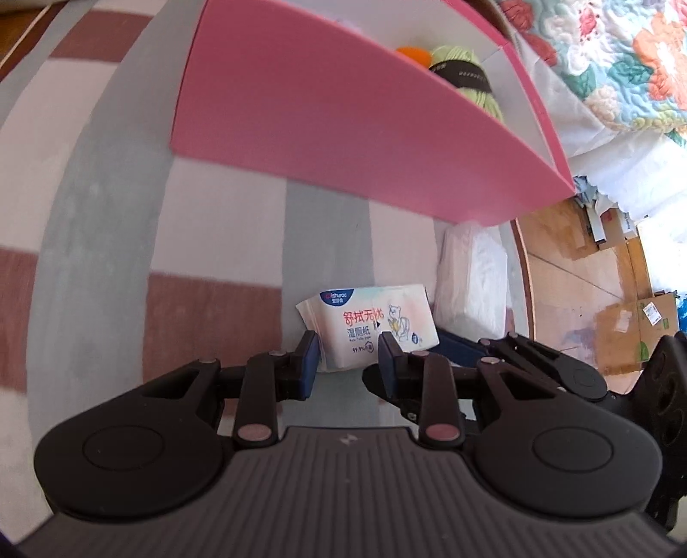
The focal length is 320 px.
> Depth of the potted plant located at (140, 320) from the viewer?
This image doesn't seem to have a potted plant in it.
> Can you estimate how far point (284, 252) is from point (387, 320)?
They're about 6.8cm apart.
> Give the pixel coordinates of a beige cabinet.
This photo doesn't show any beige cabinet.
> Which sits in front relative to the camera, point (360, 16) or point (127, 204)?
Point (127, 204), I think.
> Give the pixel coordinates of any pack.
(369, 326)
